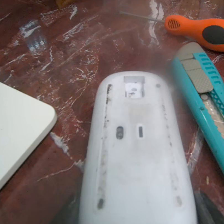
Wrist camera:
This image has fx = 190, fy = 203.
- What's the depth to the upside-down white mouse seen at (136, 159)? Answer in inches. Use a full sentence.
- The estimated depth of the upside-down white mouse seen at (136, 159) from the camera is 3.6 inches.
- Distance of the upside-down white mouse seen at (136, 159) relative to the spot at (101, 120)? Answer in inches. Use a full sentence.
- Taking depth into account, the spot at (101, 120) and the upside-down white mouse seen at (136, 159) are 1.2 inches apart.
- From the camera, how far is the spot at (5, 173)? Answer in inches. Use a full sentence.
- By my estimate, the spot at (5, 173) is 4.8 inches from the camera.
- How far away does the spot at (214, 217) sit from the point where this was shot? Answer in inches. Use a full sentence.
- The z-distance from the camera to the spot at (214, 217) is 2.9 inches.
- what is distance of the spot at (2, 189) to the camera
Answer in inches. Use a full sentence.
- The camera is separated from the spot at (2, 189) by 5.0 inches.
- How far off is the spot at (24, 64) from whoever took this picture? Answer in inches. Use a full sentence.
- The spot at (24, 64) lies at roughly 7.8 inches from the camera.
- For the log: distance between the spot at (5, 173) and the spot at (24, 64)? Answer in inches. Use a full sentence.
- A string stretched from the spot at (5, 173) to the spot at (24, 64) would measure 4.4 inches.
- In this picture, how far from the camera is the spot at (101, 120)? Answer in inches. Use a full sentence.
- Measured from the camera, the spot at (101, 120) is 4.3 inches away.
